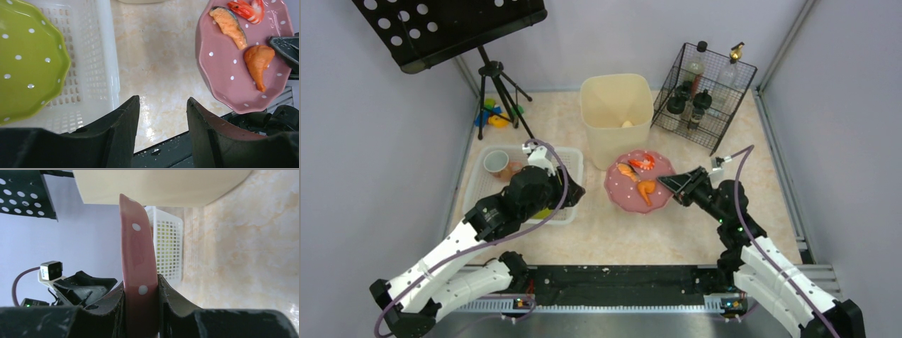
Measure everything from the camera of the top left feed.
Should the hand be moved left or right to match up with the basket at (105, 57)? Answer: Left
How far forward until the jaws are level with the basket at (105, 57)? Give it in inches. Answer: 3.7 in
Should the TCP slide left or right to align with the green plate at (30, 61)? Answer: Left
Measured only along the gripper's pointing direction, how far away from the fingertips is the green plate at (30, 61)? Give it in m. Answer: 0.106 m
